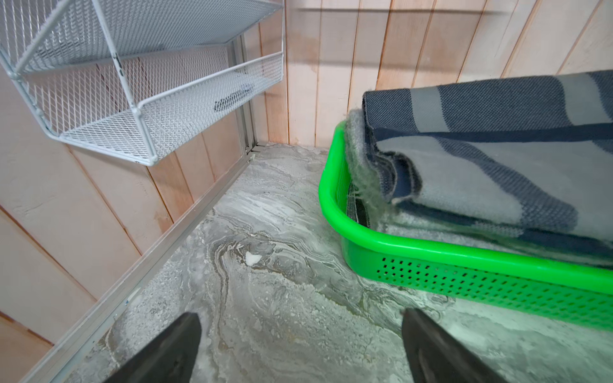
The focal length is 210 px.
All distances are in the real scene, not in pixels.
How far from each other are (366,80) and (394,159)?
13.10 inches

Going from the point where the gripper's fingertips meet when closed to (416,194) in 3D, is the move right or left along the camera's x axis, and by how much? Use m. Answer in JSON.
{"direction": "right", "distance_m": 0.068}

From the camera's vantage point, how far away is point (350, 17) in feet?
1.250

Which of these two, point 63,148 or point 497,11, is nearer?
point 63,148

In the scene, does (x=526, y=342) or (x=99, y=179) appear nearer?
(x=526, y=342)

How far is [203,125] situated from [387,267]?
235mm

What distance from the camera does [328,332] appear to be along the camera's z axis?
20.1 cm

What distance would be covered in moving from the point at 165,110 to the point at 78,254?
20.1 cm

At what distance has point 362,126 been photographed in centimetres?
27.1

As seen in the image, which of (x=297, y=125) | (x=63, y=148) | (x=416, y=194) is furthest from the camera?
(x=297, y=125)

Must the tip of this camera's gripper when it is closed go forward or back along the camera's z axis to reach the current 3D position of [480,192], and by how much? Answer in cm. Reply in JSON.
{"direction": "forward", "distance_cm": 3.1}

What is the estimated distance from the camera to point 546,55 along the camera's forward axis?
1.118ft

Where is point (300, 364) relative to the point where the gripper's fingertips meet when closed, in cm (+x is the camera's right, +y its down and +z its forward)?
(-0.1, 8.5, 8.8)

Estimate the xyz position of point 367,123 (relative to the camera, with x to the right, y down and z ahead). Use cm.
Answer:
(8.0, -8.2, 26.2)

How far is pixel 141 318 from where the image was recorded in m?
0.212

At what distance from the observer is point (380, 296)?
0.737ft

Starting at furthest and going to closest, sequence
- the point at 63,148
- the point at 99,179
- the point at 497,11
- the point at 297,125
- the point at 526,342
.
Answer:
the point at 297,125 > the point at 497,11 > the point at 99,179 > the point at 63,148 > the point at 526,342

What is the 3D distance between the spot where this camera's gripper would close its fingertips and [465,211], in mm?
106

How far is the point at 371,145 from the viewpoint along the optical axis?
24.6 cm

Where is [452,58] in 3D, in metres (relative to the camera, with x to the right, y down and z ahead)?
(0.263, -0.224, 0.374)

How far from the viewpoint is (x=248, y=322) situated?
208 millimetres

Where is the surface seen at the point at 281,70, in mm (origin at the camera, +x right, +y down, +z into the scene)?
(-37, -219, 403)

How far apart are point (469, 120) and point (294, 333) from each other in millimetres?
278

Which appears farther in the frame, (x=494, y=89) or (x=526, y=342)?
(x=494, y=89)

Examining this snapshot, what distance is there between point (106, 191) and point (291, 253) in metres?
0.241

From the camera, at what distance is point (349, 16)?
38.0 cm

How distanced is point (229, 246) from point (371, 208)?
0.184 meters
